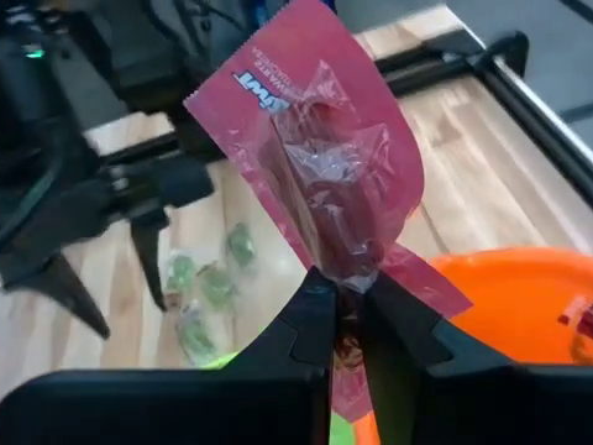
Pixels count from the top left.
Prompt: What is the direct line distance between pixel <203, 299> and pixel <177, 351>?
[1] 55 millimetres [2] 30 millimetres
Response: [1]

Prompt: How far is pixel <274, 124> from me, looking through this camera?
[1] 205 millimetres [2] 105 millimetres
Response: [2]

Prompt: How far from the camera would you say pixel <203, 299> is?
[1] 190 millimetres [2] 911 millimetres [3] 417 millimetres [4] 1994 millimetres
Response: [3]

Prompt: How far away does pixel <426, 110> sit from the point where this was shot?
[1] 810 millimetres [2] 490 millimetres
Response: [2]

